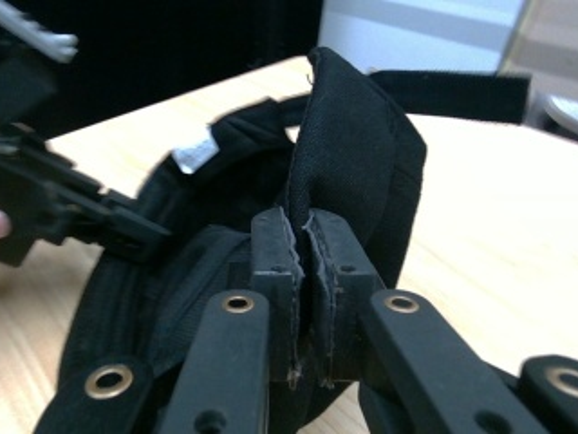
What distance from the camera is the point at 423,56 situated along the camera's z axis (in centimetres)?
135.7

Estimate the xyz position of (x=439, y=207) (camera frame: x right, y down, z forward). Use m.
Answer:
(0.118, -0.008, 0.318)

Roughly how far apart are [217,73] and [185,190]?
3.046 ft

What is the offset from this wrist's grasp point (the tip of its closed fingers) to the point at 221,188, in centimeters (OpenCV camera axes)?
(-4.2, -2.3, 12.3)

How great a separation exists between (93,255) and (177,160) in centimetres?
9.1

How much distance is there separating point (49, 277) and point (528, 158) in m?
0.42

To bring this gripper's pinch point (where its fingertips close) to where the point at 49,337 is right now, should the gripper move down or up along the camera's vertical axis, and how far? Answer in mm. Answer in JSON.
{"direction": "down", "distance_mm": 60}

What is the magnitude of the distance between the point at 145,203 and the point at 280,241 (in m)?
0.17

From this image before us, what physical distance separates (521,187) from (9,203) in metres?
0.37

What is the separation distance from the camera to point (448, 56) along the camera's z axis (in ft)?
4.33

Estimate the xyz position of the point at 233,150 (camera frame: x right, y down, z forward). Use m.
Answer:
(-0.032, -0.038, 0.227)

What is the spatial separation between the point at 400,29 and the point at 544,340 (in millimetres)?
1333

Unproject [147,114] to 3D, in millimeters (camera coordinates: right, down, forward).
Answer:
(-155, -112, 418)

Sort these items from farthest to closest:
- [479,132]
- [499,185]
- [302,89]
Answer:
[302,89]
[479,132]
[499,185]

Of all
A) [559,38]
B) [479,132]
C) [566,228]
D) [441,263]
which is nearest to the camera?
[441,263]

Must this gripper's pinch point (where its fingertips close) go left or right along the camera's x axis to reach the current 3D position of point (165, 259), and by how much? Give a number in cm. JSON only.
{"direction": "left", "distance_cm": 7.4}

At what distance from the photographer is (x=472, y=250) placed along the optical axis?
0.28 metres

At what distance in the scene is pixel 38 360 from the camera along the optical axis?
0.20 meters

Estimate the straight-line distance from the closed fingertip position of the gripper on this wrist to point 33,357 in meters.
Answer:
0.17

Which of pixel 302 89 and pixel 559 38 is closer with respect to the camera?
pixel 302 89

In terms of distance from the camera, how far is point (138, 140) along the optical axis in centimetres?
37.5

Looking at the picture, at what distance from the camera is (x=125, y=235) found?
0.21 metres

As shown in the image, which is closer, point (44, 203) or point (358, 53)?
point (44, 203)

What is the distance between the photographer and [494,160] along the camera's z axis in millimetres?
380

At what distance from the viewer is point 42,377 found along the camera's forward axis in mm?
191

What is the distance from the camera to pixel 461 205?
0.32 meters

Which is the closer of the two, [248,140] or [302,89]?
[248,140]
